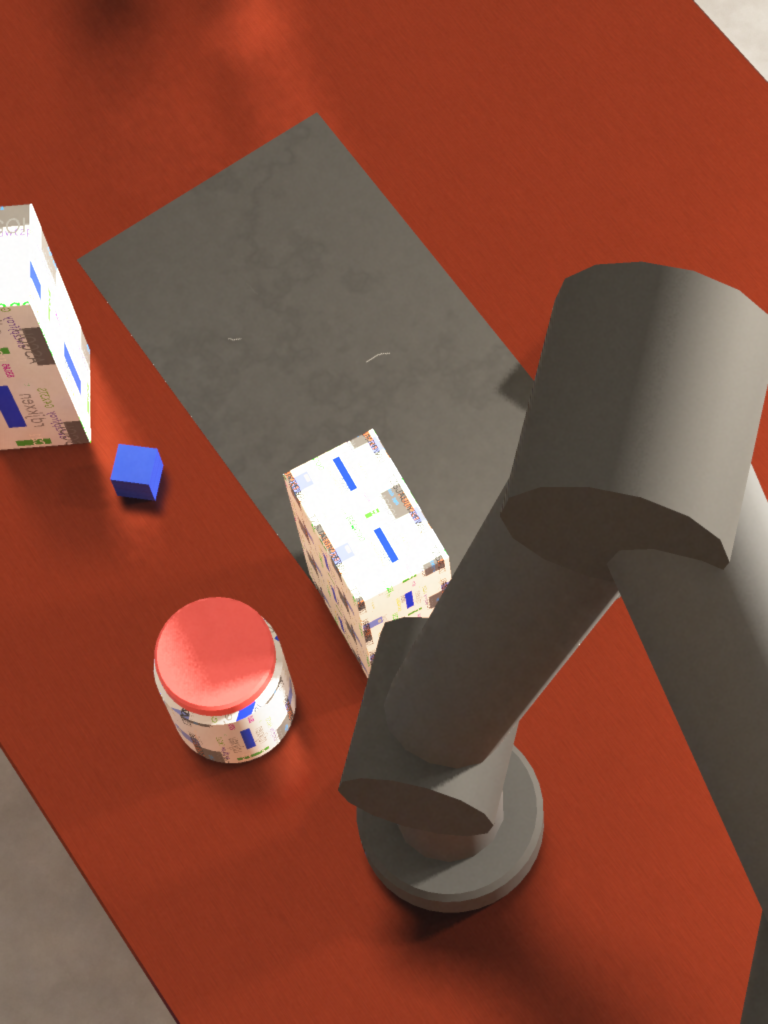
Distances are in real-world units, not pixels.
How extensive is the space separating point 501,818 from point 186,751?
0.222m

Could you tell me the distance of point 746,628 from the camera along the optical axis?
946 mm

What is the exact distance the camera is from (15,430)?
65.56 inches

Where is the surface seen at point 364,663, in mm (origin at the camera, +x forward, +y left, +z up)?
(1576, 13, -99)

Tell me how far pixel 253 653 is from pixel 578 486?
0.631 meters

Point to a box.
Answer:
(365, 541)

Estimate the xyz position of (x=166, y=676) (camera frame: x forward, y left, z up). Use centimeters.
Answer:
(150.4, 13.6, -10.3)

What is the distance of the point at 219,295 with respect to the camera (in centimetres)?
172.9

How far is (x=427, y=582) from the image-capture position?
4.829 feet

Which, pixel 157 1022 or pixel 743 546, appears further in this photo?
pixel 157 1022

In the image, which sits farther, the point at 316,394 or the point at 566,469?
the point at 316,394

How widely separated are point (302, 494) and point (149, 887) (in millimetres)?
285

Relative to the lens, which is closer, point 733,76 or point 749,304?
point 749,304

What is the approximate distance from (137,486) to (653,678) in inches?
14.74

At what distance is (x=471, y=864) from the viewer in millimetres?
1513

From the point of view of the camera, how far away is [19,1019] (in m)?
2.228

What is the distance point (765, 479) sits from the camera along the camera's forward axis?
1642mm

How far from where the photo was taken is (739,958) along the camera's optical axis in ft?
4.961
